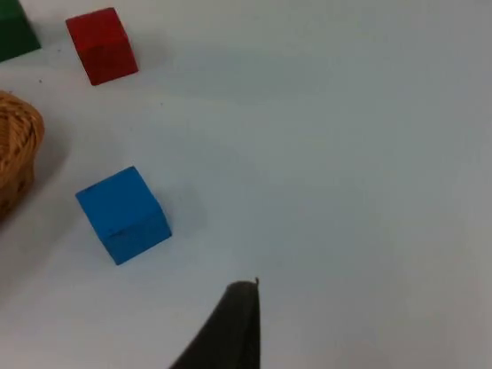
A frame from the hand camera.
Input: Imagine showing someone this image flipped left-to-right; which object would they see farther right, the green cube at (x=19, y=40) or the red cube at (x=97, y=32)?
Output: the green cube
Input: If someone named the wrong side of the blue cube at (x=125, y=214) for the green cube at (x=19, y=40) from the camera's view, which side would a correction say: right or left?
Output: left
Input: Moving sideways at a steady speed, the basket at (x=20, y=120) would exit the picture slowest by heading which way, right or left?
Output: right
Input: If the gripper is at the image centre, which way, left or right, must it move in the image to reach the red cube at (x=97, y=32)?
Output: left
